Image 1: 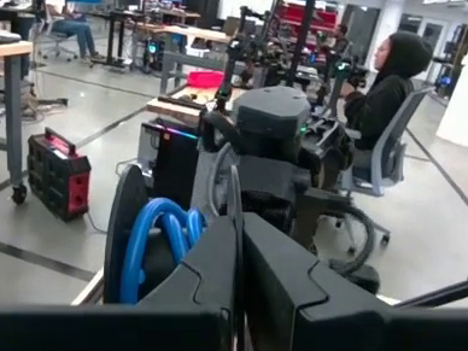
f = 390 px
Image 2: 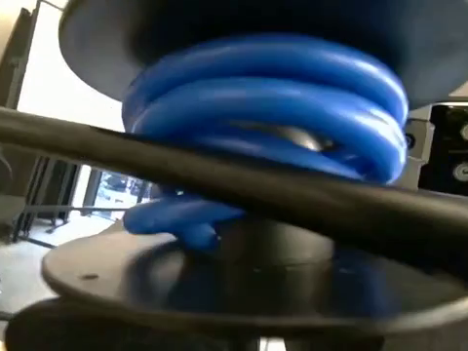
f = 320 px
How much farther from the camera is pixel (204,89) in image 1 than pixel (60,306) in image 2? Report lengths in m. 2.84 meters.
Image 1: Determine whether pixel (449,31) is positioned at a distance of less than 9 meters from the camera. Yes.
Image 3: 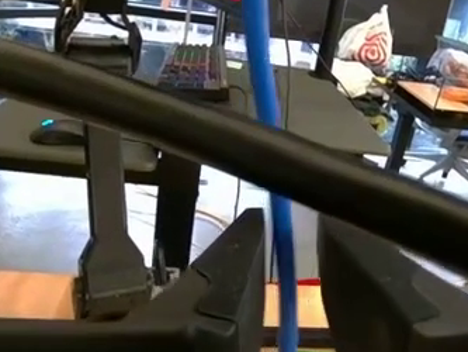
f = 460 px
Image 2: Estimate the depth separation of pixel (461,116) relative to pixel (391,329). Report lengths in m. Approx. 0.11 meters.
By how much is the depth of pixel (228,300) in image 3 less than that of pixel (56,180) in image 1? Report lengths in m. 2.22 meters.
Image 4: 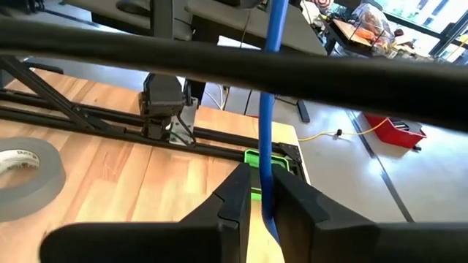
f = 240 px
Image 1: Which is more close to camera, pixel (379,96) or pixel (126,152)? Pixel (379,96).
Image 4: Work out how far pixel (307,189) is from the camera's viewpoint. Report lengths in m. Approx. 0.08 meters.
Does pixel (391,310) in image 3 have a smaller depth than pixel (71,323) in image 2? No.
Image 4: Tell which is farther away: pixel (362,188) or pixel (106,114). Pixel (362,188).
